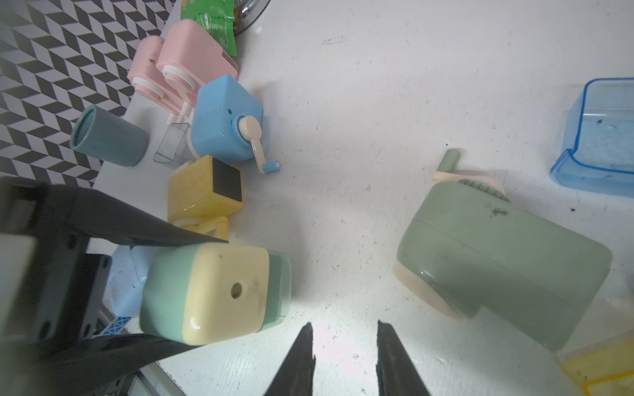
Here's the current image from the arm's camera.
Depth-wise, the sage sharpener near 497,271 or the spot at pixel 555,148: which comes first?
The sage sharpener near 497,271, it seems.
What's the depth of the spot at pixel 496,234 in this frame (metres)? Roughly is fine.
Depth: 0.11m.
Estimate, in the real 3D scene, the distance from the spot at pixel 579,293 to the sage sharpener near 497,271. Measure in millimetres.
30mm
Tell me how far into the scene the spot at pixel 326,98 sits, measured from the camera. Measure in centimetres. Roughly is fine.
About 25cm.
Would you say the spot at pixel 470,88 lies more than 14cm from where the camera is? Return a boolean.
true
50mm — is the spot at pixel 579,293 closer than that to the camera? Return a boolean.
false
